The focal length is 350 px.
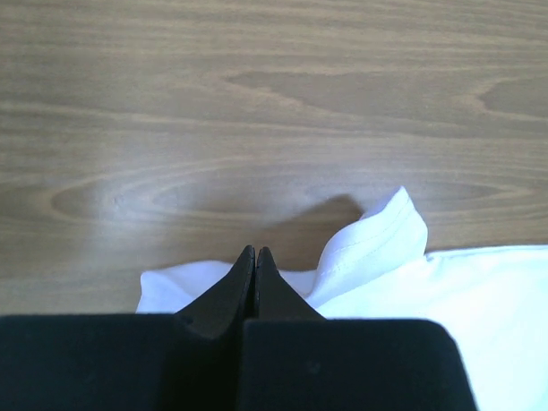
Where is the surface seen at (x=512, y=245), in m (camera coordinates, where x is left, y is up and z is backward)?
(-0.182, -0.031, -0.265)

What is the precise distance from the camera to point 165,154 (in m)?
0.21

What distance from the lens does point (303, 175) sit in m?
0.23

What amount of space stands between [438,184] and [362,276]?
98 millimetres

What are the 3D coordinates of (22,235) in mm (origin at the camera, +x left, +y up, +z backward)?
(142, -17, -195)

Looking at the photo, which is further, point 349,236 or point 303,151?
point 303,151

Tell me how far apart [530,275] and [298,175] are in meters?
0.20

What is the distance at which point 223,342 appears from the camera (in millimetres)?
44

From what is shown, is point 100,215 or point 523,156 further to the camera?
point 523,156

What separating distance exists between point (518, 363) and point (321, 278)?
18.8cm

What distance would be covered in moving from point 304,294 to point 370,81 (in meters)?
0.15

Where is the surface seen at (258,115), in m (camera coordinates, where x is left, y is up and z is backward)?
(0.010, 0.058, -0.227)

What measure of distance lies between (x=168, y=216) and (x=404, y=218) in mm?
143

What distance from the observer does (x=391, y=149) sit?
0.808 ft

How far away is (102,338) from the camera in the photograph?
0.106 feet

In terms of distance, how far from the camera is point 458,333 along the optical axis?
25.1 cm

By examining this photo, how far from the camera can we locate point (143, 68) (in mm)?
213

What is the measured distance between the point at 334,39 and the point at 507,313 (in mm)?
238

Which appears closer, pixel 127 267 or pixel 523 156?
pixel 127 267

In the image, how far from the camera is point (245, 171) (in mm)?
224

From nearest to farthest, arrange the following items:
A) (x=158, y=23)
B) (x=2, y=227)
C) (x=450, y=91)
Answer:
(x=2, y=227) → (x=158, y=23) → (x=450, y=91)

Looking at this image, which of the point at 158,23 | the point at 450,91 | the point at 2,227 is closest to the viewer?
the point at 2,227

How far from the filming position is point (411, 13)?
0.25 meters
